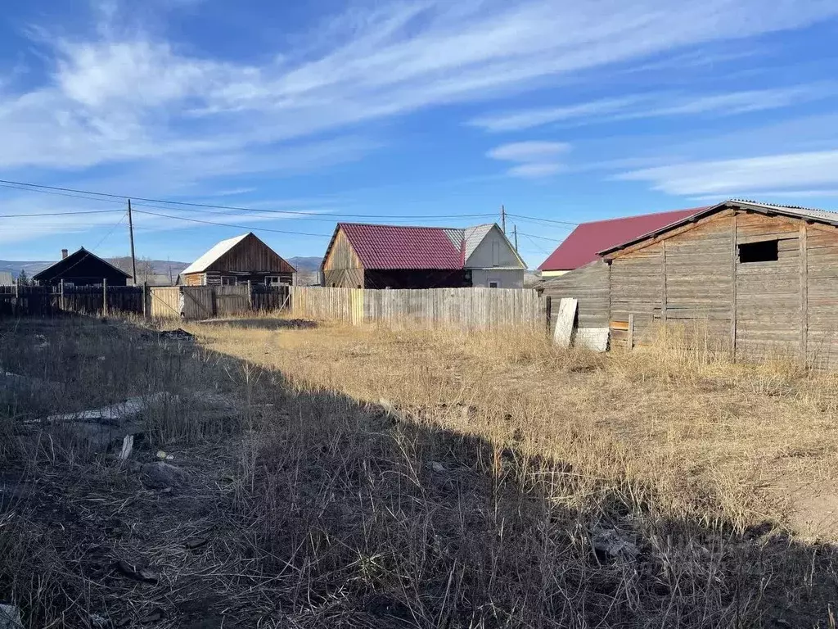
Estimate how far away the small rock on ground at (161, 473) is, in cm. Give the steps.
Endpoints: (141, 477), (187, 476)
True span ≈ 36.3 cm
Span in the image = √((187 - 141)² + (477 - 476)²) = 46 px
Focal length ≈ 580 px
Depth = focal length × true span / span in the image = 580 × 36.3 / 46 = 457.7 cm
